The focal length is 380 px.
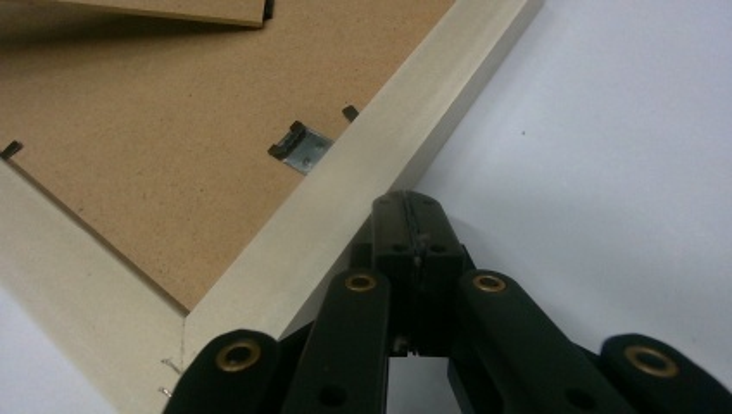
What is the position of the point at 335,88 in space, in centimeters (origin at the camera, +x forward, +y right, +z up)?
(14.4, -1.1, 4.5)

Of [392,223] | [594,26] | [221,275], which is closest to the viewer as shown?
[392,223]

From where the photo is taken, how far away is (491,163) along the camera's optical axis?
0.127 metres

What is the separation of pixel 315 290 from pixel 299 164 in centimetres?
4.7

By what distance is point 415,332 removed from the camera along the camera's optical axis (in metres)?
0.076

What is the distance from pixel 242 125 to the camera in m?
0.144

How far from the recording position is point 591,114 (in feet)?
0.435

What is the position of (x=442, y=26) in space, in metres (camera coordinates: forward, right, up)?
(0.139, 0.029, 0.067)

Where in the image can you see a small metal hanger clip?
[299, 147]

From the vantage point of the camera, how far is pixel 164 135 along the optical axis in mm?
151

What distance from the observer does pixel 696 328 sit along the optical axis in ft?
0.320

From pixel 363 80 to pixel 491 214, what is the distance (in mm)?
70

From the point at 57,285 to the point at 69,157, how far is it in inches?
2.94

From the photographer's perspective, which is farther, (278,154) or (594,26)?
(594,26)

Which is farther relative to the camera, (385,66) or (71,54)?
(71,54)

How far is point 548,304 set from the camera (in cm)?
10.4

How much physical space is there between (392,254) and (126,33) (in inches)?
7.76

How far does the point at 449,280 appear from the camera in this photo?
0.239ft
